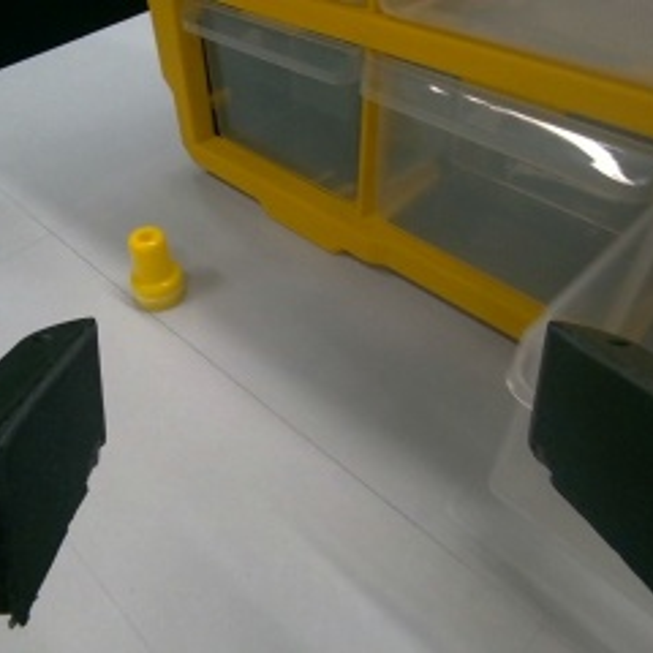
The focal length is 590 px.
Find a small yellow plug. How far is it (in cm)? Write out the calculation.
Location: (156, 276)
Edge pixels: (154, 226), (159, 307)
Apparent span = √((159 − 154)² + (307 − 226)²) = 81 px
Actual span ≈ 3.9 cm
Depth = focal length × actual span ÷ apparent span = 590 × 3.9 ÷ 81 = 28.4 cm
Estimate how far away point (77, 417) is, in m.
0.09
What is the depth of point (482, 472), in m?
0.22
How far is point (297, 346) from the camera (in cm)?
27.3
